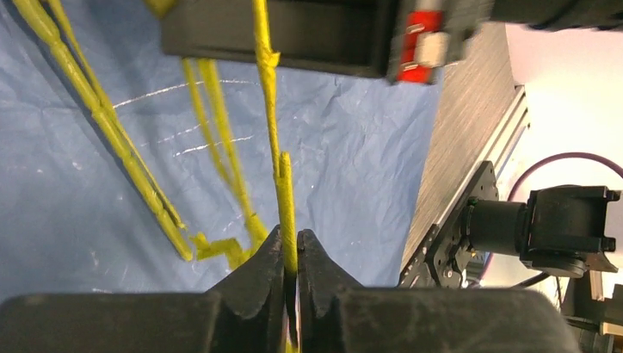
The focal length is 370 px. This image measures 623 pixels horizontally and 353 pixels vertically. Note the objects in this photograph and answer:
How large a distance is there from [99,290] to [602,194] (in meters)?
0.423

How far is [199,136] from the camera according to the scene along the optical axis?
20.3 cm

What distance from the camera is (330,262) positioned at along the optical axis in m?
0.101

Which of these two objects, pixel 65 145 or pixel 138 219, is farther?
pixel 138 219

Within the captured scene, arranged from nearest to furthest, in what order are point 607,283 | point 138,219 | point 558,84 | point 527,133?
1. point 138,219
2. point 558,84
3. point 527,133
4. point 607,283

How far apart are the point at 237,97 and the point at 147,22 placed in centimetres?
6.0

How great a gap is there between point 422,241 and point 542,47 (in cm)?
39.6

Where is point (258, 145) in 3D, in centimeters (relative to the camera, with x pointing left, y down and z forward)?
(3.3, -1.9, 23.1)

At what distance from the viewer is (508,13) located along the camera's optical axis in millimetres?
126

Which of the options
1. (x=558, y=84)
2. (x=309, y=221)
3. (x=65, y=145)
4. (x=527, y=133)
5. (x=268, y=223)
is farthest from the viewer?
(x=527, y=133)

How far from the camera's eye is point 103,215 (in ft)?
0.554

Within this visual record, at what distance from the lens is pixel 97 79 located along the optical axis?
0.165 meters

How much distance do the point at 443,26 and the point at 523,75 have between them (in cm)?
61.4

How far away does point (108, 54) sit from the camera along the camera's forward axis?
168 millimetres

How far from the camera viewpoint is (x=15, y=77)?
0.143 m

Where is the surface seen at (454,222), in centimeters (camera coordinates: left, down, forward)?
(-16.5, 5.3, 43.3)

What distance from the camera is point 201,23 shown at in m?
0.131

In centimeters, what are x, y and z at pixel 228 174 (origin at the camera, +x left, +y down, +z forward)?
(4.9, -0.1, 21.7)

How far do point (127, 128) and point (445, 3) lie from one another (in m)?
0.146

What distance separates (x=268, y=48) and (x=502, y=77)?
54.3 cm

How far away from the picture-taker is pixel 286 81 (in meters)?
0.239

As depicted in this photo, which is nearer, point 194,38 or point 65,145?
point 194,38

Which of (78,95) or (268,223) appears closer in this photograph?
(78,95)
